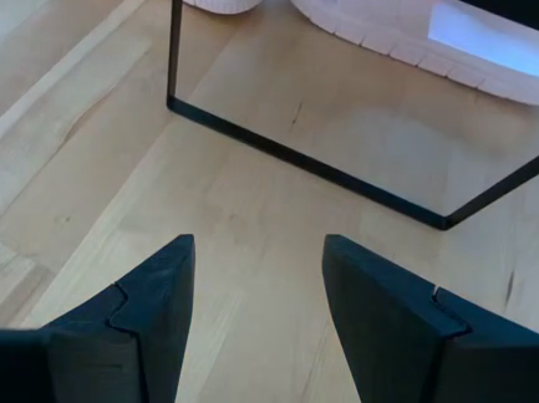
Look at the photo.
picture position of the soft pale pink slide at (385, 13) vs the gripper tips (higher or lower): Higher.
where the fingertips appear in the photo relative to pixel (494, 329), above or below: Above.
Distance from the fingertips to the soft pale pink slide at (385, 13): 28.6 cm.
